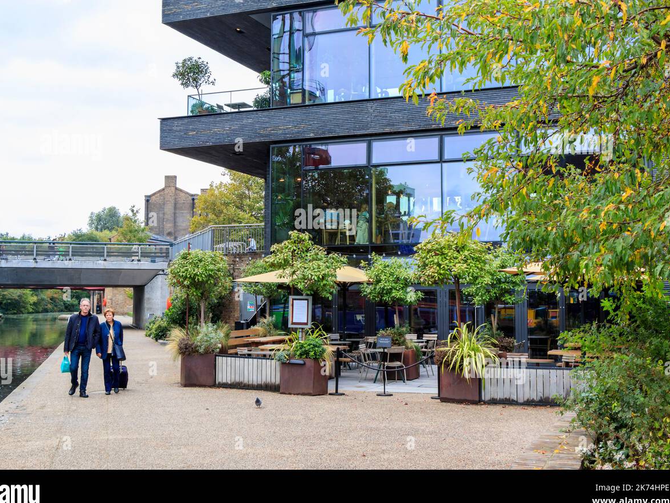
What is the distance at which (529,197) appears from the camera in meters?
6.38

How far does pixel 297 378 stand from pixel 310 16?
13.1m

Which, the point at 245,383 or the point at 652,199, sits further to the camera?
the point at 245,383

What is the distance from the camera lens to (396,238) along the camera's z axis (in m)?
20.9

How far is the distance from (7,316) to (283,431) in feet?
241

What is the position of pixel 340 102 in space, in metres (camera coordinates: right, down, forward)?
(0.15, -4.49, 21.36)

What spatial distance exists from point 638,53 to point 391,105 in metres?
15.2

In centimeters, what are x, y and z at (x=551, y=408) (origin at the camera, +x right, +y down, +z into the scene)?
(360, 260, 1187)

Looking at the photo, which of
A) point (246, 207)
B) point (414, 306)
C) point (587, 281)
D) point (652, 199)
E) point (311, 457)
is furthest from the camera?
point (246, 207)

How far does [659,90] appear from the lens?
6.34 m

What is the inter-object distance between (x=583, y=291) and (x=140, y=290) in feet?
92.6

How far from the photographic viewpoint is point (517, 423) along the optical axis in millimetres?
10382

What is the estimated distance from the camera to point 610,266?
5.31m

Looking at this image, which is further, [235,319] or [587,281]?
[235,319]

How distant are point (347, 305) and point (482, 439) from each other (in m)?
12.6

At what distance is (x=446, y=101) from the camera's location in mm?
8194

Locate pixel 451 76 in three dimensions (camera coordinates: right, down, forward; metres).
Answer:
(3.36, -5.05, 20.50)

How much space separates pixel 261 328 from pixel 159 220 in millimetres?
60733

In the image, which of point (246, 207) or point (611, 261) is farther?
point (246, 207)

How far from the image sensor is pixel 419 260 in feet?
51.2

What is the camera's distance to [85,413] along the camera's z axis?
11.1 m

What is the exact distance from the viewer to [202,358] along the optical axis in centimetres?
1445

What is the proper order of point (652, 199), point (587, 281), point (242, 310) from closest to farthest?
point (652, 199)
point (587, 281)
point (242, 310)
